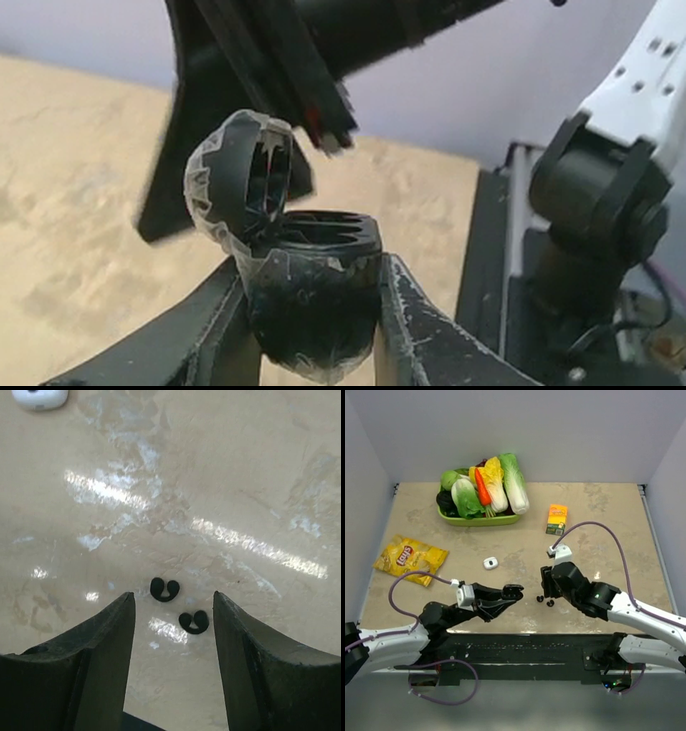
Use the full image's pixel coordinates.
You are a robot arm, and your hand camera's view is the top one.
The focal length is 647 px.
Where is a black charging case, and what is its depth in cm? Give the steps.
Position in the image: (312, 302)
Edge pixels: (229, 117), (359, 363)
Size in pixels = √((359 - 229)² + (363 - 117)²) = 278 px
Actual size ≈ 5.0 cm
Depth = focal length · actual size / size in pixels = 647 · 5.0 / 278 = 11.6 cm
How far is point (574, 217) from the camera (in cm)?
42.7
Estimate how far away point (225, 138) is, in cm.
11.3
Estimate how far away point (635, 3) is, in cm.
67.1
